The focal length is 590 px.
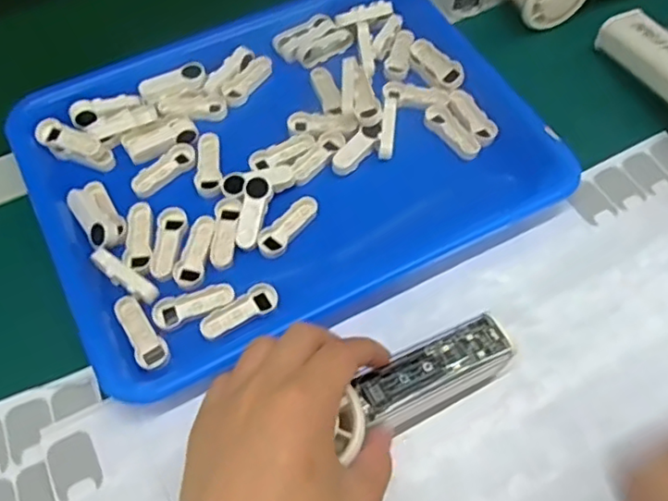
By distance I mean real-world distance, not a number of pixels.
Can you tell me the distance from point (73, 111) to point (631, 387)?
405 millimetres

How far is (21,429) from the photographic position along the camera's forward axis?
326mm

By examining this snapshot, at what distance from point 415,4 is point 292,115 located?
0.143 m

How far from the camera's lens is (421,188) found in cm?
42.6

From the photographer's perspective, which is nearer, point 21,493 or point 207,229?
point 21,493

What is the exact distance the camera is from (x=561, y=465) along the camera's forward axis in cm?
32.9

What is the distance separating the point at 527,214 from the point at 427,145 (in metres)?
0.086

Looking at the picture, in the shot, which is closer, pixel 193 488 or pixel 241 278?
pixel 193 488

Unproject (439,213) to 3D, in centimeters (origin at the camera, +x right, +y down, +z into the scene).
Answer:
(7.5, -2.7, 42.3)

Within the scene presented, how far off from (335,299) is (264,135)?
0.437 feet

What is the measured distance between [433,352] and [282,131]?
0.659 feet

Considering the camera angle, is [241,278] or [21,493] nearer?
[21,493]

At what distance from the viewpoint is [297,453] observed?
0.231 m

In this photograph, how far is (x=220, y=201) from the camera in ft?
1.305

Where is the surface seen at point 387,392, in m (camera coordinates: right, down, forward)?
(0.027, 0.073, 0.305)

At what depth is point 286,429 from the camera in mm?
232

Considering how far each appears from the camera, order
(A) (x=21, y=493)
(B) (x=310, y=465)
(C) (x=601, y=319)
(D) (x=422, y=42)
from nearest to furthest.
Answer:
1. (B) (x=310, y=465)
2. (A) (x=21, y=493)
3. (C) (x=601, y=319)
4. (D) (x=422, y=42)

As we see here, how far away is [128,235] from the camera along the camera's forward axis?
0.384 meters

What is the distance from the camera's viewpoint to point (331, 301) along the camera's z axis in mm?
388

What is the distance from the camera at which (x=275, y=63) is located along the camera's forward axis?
46.8 centimetres

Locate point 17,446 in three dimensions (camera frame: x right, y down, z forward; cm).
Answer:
(-17.7, 11.0, 32.2)

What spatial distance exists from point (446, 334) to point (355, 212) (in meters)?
0.122

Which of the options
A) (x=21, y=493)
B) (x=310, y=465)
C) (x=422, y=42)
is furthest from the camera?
(x=422, y=42)
